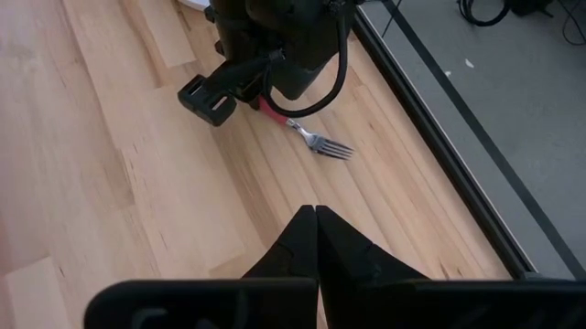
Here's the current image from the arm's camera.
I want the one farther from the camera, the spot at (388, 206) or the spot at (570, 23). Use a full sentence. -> Given the spot at (388, 206) and the spot at (570, 23), the farther one from the lens is the spot at (570, 23).
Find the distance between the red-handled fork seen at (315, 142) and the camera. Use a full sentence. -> The range from the camera to the red-handled fork seen at (315, 142) is 40.0cm.
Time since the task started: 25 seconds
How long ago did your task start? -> 25 seconds ago
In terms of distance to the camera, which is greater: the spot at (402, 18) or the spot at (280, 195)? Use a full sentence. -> Ranking the spot at (402, 18) and the spot at (280, 195) by depth, the farther comes out as the spot at (402, 18).
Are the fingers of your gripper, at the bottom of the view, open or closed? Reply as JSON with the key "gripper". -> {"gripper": "closed"}
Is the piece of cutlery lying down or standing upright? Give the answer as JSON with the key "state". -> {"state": "lying down"}
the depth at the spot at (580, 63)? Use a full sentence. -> Along the camera's viewing axis, the spot at (580, 63) is 184.2cm out.
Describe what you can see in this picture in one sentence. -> A red-handled fork is on a light wooden tabletop near a black robotic arm, with a grey floor visible beyond the table's edge.
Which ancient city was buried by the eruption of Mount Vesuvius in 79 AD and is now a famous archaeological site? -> Pompeii was buried by the eruption of Mount Vesuvius.
